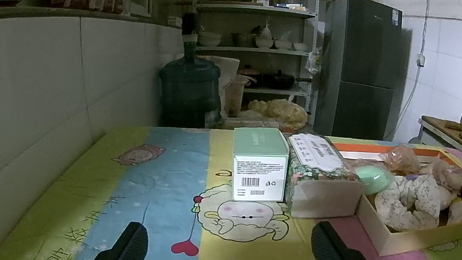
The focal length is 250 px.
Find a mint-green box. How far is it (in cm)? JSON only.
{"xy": [261, 152], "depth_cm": 28.9}
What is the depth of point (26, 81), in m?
0.25
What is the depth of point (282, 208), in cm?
29.9
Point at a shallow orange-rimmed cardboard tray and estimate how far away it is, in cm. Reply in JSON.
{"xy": [388, 243], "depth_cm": 20.9}
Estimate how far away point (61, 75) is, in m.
0.34
